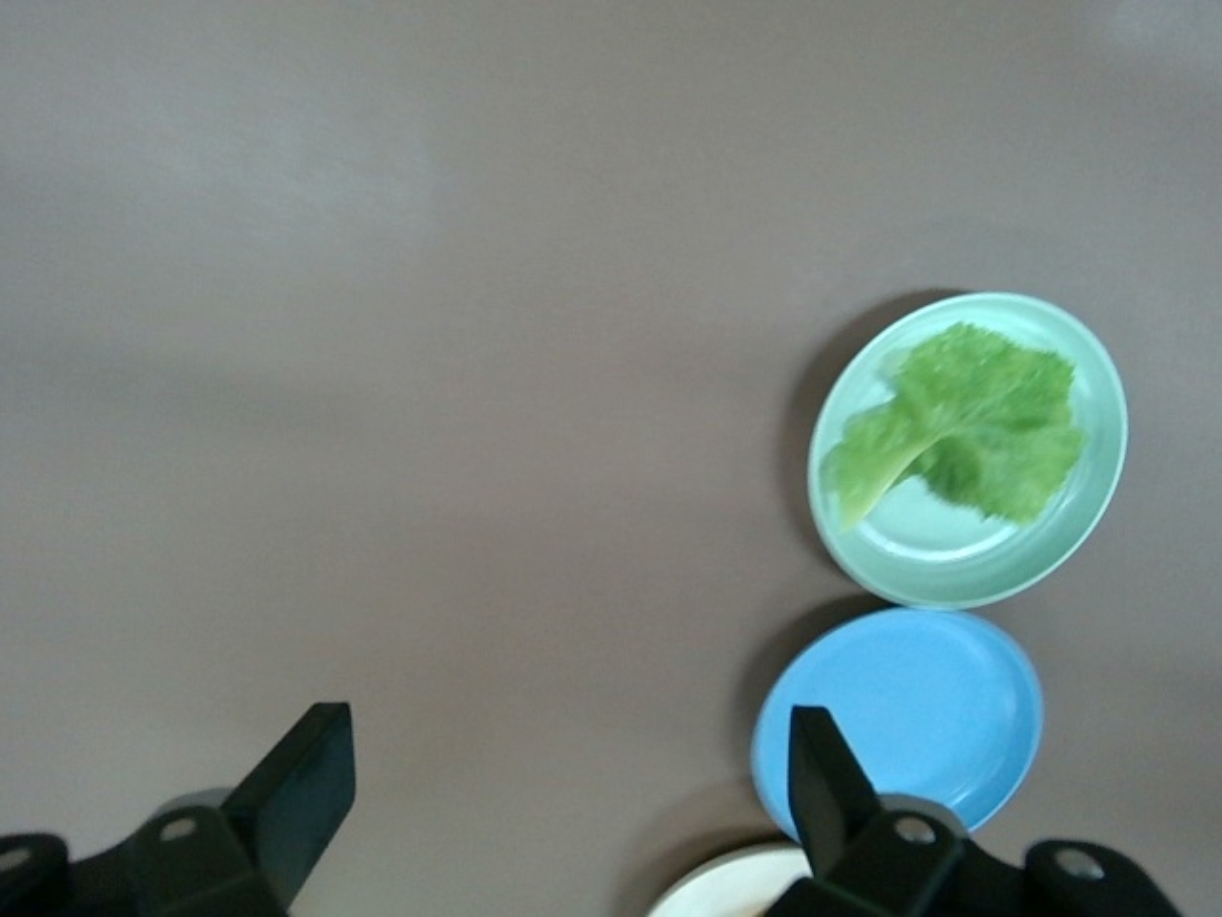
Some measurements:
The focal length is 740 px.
Q: If this photo were rotated 180 degrees, which side would the plate @ <923, 549> be on, right or left? Return JSON.
A: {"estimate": "left"}
Q: Is a leftward sweep from the image centre the one that risks meeting the lettuce? Return JSON.
A: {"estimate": "no"}
